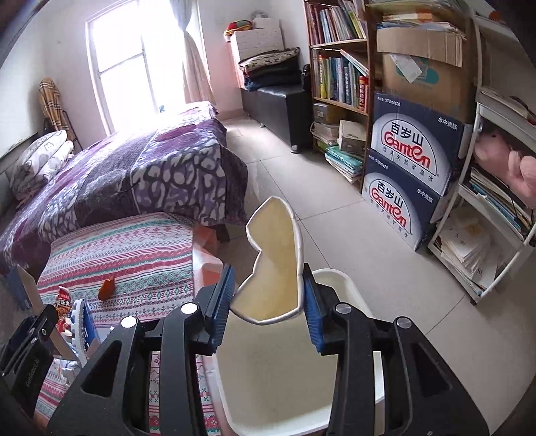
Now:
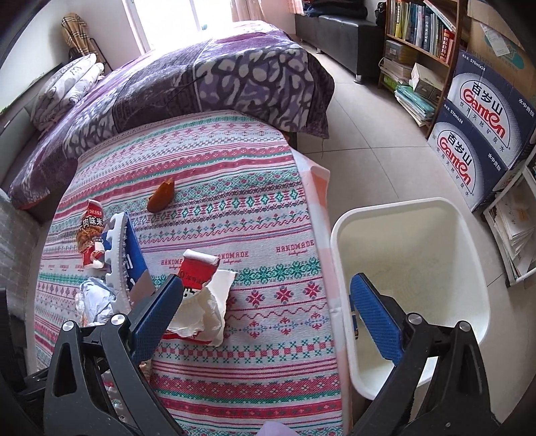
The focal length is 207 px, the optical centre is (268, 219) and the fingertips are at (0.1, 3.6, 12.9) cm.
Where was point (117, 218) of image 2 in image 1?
[77, 303]
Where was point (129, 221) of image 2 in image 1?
[85, 306]
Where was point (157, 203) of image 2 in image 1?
[104, 294]
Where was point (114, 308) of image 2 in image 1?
[77, 361]
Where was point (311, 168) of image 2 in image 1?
[202, 265]
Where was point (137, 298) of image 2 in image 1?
[92, 356]
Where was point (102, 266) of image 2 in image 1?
[70, 334]
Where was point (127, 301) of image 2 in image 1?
[85, 356]
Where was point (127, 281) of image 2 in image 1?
[85, 344]
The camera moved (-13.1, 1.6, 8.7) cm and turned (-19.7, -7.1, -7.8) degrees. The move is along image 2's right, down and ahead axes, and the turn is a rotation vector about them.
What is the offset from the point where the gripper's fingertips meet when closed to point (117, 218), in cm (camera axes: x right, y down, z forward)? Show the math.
Match in image 1: (77, 303)
Lens distortion: too large to triangulate
Depth ≈ 20.8 cm
Right of the camera ≈ -18.8 cm
Down from the camera ≈ -0.1 cm
Offset = (right, down, depth) − fingertips = (-18.8, -0.1, 20.8) − (0.1, 3.6, 12.9) = (-18.9, -3.7, 7.9) cm
Would closing now pinch that exact spot? no
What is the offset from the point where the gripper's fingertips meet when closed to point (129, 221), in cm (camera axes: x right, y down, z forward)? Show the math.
Match in image 1: (85, 306)
Lens distortion: too large to triangulate
Depth ≈ 21.7 cm
Right of the camera ≈ -17.4 cm
Down from the camera ≈ 0.3 cm
Offset = (right, down, depth) − fingertips = (-17.4, 0.3, 21.7) − (0.1, 3.6, 12.9) = (-17.5, -3.3, 8.8) cm
Would closing now pinch that exact spot? no
